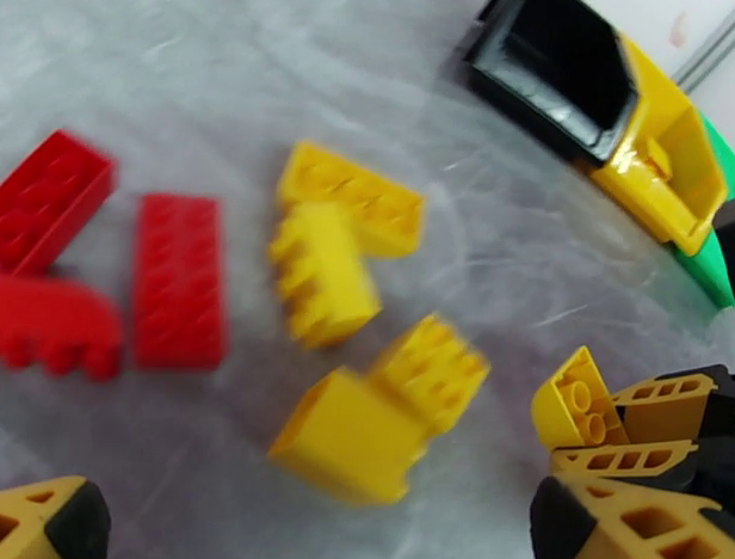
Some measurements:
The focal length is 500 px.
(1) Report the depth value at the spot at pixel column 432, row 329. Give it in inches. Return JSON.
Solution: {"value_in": 7.1}
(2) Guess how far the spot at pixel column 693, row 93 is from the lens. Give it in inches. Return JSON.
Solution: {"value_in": 25.0}
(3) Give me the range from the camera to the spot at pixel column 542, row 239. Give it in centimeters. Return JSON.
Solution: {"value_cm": 29.7}
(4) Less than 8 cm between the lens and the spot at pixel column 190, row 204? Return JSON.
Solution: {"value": false}
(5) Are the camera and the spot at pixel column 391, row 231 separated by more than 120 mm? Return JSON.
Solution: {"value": true}
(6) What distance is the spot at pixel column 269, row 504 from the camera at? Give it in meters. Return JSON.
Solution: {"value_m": 0.163}
